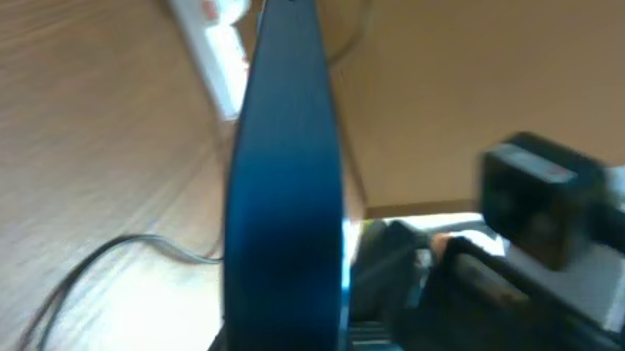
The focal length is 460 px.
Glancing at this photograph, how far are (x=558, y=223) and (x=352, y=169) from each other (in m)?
0.770

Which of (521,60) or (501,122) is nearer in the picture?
(521,60)

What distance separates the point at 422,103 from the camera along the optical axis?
0.865 m

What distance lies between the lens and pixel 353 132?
3.102ft

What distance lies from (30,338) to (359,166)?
767 millimetres

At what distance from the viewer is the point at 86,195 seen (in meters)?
0.322

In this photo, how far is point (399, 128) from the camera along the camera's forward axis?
2.978ft

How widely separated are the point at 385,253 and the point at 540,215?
0.236 ft

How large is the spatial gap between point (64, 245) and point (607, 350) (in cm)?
30.1

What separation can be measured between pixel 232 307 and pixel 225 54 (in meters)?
0.454

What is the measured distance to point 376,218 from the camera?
102.8cm

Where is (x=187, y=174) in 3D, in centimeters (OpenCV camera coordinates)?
(-11.9, -0.2, 43.5)

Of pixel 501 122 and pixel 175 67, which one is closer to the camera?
pixel 175 67

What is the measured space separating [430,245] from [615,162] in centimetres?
74.3

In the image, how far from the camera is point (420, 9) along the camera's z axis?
0.781 m

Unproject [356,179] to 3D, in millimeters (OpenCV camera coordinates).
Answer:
(90, 8, 963)

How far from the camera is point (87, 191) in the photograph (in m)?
0.324

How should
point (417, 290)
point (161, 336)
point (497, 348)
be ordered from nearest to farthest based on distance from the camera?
point (497, 348) → point (417, 290) → point (161, 336)

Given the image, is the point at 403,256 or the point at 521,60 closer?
the point at 403,256

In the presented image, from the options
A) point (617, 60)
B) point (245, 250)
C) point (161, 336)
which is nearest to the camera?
point (245, 250)

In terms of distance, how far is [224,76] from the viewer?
482mm

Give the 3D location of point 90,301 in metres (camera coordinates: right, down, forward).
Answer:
(-0.152, 0.087, 0.313)

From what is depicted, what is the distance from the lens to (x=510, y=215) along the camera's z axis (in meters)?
0.192
